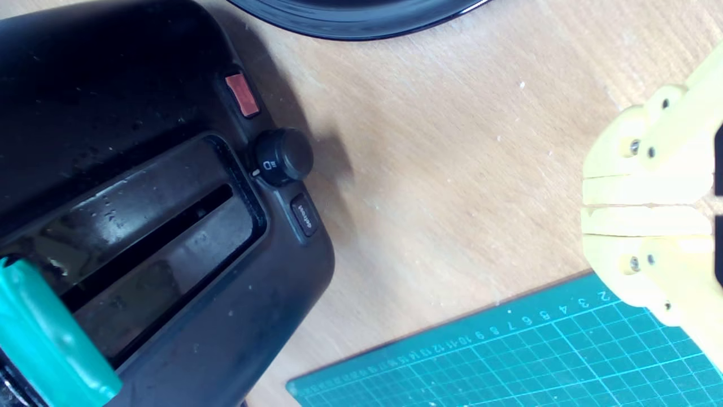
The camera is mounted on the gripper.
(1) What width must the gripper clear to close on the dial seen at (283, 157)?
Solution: 37 mm
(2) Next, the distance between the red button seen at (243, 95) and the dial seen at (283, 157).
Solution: 49 mm
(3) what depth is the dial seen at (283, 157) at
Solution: 251 mm
